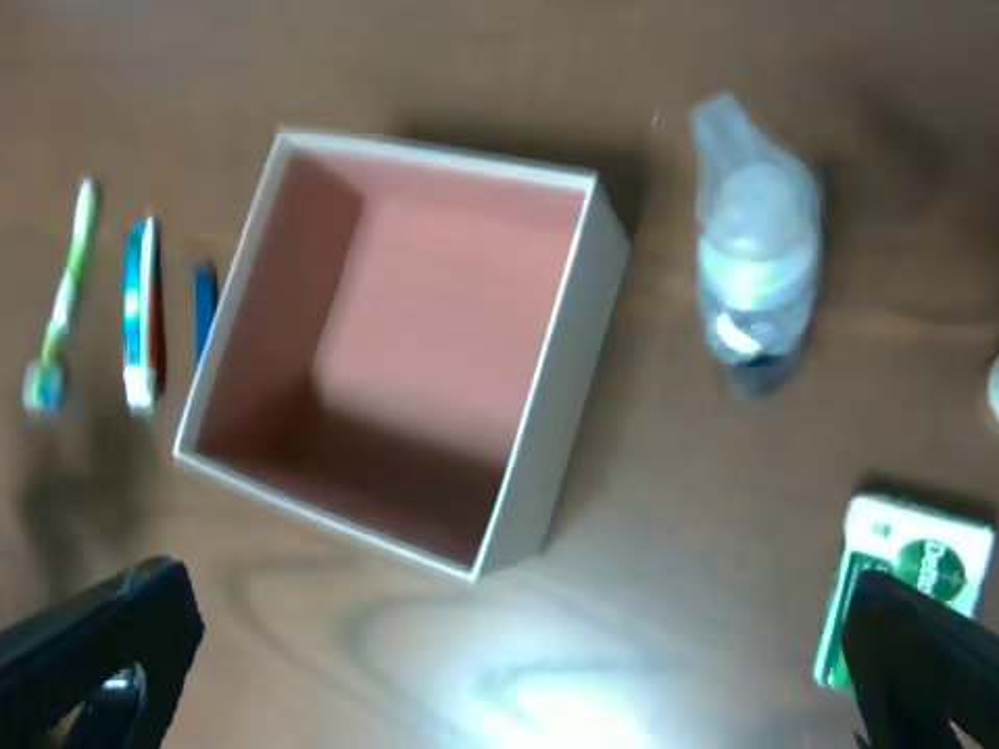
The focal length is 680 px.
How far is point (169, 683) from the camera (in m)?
0.091
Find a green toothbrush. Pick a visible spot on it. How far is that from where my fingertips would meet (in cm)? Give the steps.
Where the fingertips would meet: at (509, 621), depth ≈ 9.5 cm
Green toothbrush: at (46, 376), depth ≈ 53.6 cm
Ahead = object depth − fingertip depth = 53.6 − 9.5 = 44.1 cm
Right of the fingertips ≈ -37.1 cm
Down from the fingertips ≈ -3.2 cm
Total distance = √(ahead² + right² + down²) = √(44.1² + (-37.1)² + (-3.2)²) = 57.7 cm
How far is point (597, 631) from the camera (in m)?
0.367
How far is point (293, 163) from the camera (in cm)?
39.0
